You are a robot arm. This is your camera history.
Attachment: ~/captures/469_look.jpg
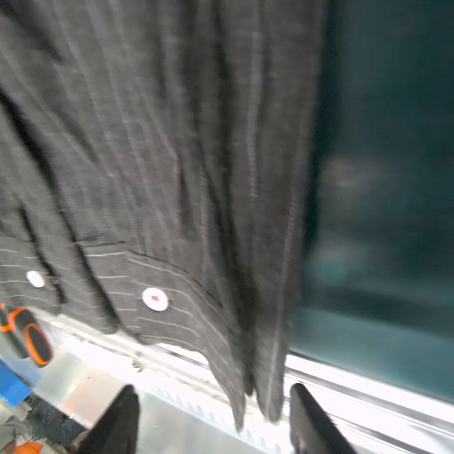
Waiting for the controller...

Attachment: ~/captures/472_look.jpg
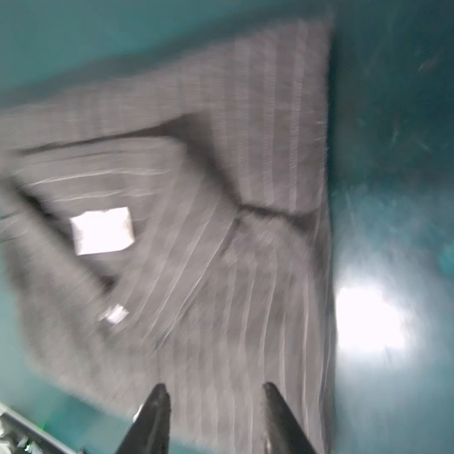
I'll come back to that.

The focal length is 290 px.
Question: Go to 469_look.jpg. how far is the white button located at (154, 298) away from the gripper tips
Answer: 2.3 inches.

